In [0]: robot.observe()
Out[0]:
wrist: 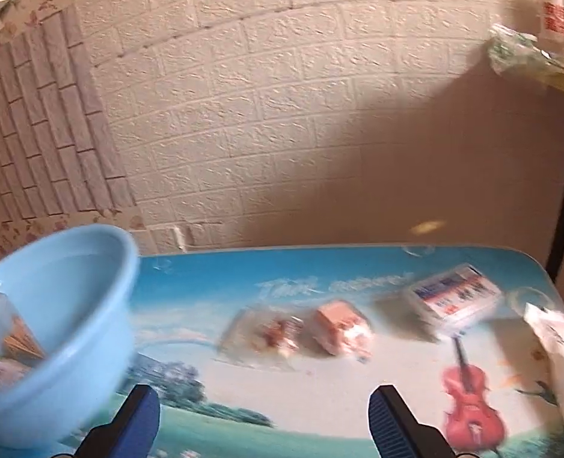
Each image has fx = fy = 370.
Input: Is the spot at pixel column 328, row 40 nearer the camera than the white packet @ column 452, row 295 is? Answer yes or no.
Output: No.
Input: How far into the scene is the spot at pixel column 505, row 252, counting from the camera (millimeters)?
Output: 361 millimetres.
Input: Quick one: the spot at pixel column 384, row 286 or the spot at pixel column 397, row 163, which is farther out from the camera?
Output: The spot at pixel column 397, row 163.
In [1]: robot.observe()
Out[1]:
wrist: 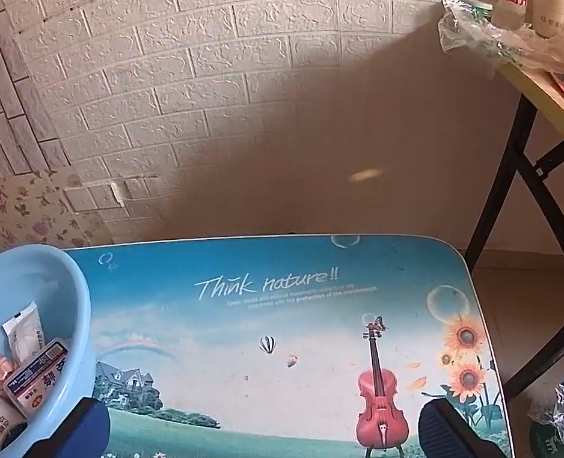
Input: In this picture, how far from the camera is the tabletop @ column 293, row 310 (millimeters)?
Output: 366 millimetres.
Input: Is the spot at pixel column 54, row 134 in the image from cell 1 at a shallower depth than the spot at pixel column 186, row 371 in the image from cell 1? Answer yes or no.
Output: No.
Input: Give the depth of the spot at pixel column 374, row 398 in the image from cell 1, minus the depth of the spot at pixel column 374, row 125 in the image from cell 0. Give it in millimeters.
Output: -452 millimetres.
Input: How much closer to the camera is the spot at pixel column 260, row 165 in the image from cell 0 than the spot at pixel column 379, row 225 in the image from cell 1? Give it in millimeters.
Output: 148 millimetres.
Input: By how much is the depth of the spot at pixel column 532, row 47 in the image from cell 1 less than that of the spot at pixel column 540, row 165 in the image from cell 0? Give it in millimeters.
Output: 302 millimetres.
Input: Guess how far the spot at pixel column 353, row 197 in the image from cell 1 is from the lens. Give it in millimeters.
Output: 927 millimetres.
